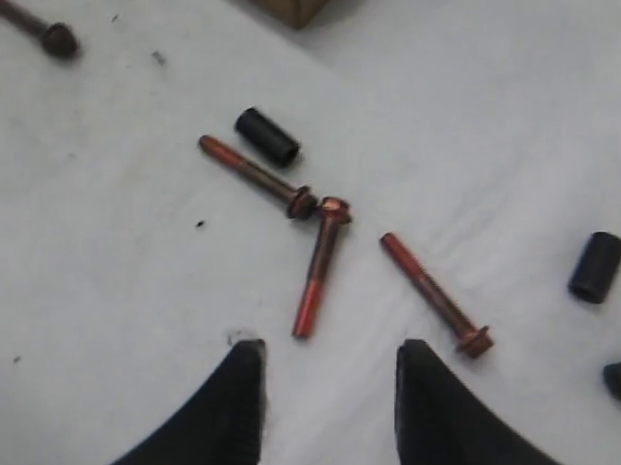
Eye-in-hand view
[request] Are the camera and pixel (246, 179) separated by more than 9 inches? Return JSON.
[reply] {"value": true}
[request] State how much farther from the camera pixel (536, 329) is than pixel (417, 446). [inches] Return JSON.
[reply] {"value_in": 6.9}
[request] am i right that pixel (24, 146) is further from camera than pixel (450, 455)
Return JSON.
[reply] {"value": true}
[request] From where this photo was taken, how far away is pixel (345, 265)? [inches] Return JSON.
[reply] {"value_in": 10.7}
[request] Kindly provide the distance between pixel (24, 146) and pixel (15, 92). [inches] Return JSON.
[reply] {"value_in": 1.4}
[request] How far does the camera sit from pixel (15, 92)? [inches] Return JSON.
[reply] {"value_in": 11.9}
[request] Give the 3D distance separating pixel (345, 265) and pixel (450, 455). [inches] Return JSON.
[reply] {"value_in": 7.9}
